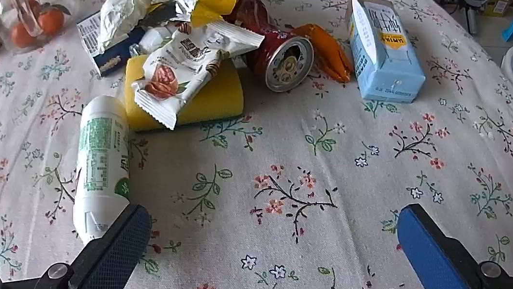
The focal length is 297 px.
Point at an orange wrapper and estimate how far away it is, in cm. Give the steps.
Pixel: (329, 50)
Opposite edges: (304, 24), (348, 82)
Size in pixels = sqrt((348 - 304)^2 + (82 - 24)^2) = 73 px
True size ≈ 6.5 cm
Depth = focal length * true size / size in pixels = 297 * 6.5 / 73 = 26.4 cm
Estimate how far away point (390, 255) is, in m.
0.16
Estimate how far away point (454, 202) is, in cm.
18.4
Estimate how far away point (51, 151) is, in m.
0.19
